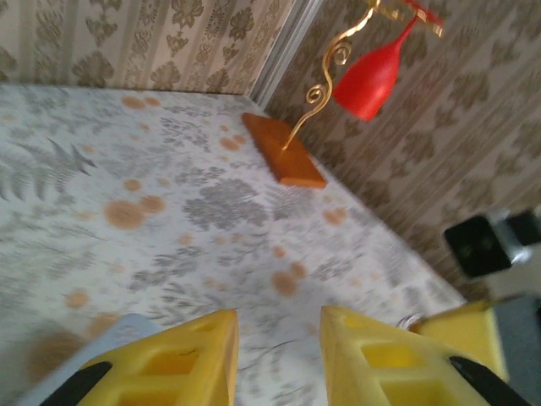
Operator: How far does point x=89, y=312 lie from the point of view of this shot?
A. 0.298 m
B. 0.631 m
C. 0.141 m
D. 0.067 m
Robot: A
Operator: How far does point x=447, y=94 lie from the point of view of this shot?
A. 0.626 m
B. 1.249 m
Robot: A
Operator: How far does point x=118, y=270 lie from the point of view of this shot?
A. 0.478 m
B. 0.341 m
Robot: B
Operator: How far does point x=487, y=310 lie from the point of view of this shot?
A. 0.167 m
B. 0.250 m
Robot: A
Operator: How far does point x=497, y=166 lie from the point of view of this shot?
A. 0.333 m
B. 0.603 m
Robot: B
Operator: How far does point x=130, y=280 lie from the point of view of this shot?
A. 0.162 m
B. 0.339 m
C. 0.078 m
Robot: B
